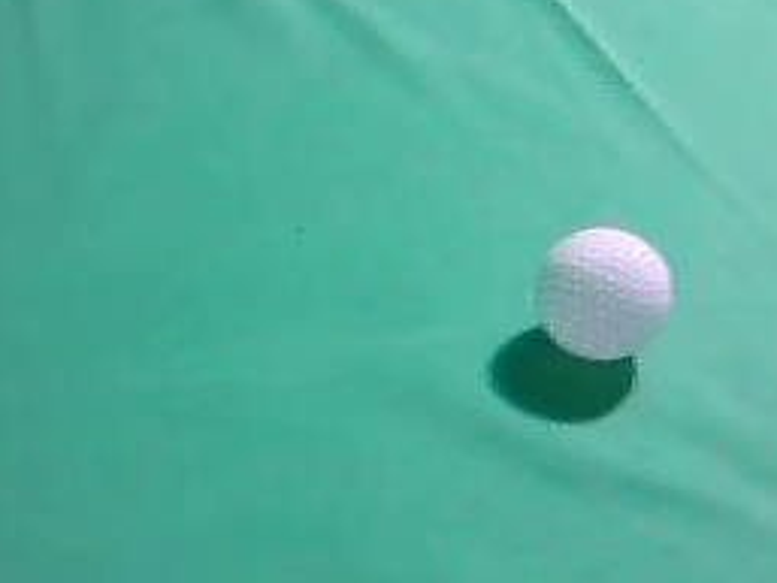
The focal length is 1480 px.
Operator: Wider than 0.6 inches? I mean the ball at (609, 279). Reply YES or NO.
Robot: YES
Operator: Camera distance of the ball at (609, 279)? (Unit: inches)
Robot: Around 15.8 inches
